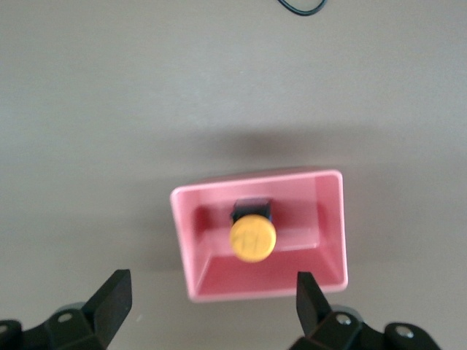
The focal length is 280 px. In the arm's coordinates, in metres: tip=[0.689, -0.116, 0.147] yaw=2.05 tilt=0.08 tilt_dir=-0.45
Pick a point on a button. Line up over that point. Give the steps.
Button: at (252, 236)
Going straight down, the gripper lands at: (229, 221)
Offset right in the picture ≈ 0.021 m
Offset up in the picture ≈ -0.004 m
Picture right, in the arm's axes = (cos(yaw), sin(yaw)) = (cos(2.05), sin(2.05)) = (-0.461, 0.887)
Picture up, in the arm's axes = (-sin(yaw), cos(yaw)) = (-0.887, -0.461)
Move = offset right × picture right + offset up × picture up = 0.021 × (-0.461, 0.887) + (-0.004) × (-0.887, -0.461) = (-0.006, 0.020) m
New position = tip + move = (0.689, -0.116) + (-0.006, 0.020) = (0.683, -0.096) m
Distance to move = √((-0.006)² + 0.020²) = 0.021 m
Lined up already (within 0.02 m)? 0.021 ≥ 0.02, so no
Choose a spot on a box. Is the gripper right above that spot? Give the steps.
Box: at (332, 225)
Going straight down, the gripper lands at: (229, 221)
Offset right in the picture ≈ 0.100 m
Offset up in the picture ≈ -0.009 m
Picture right, in the arm's axes = (cos(yaw), sin(yaw)) = (cos(2.05), sin(2.05)) = (-0.461, 0.887)
Picture up, in the arm's axes = (-sin(yaw), cos(yaw)) = (-0.887, -0.461)
Move = offset right × picture right + offset up × picture up = 0.100 × (-0.461, 0.887) + (-0.009) × (-0.887, -0.461) = (-0.038, 0.093) m
New position = tip + move = (0.689, -0.116) + (-0.038, 0.093) = (0.651, -0.023) m
Distance to move = √((-0.038)² + 0.093²) = 0.100 m
Lined up (within 0.02 m)? 0.100 ≥ 0.02, so no
